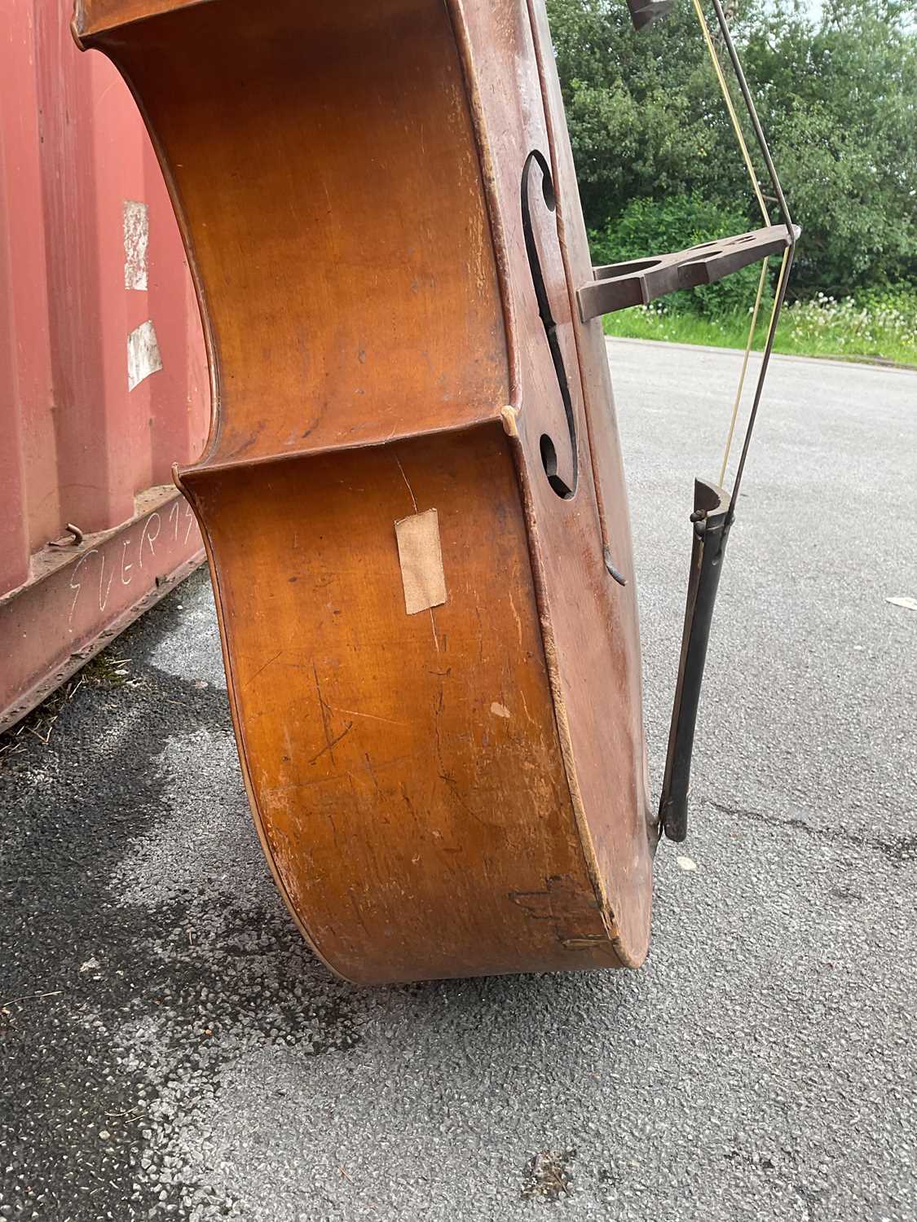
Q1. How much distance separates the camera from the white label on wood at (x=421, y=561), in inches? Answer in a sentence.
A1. Relative to the camera, the white label on wood at (x=421, y=561) sits at a depth of 37 in.

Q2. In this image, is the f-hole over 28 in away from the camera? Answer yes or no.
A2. Yes

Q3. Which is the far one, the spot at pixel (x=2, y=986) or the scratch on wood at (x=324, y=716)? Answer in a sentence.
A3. For the spot at pixel (x=2, y=986) versus the scratch on wood at (x=324, y=716), the deeper object is the spot at pixel (x=2, y=986).

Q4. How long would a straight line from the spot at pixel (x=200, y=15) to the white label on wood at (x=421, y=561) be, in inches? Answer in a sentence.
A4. The white label on wood at (x=421, y=561) lies at a distance from the spot at pixel (x=200, y=15) of about 13 in.

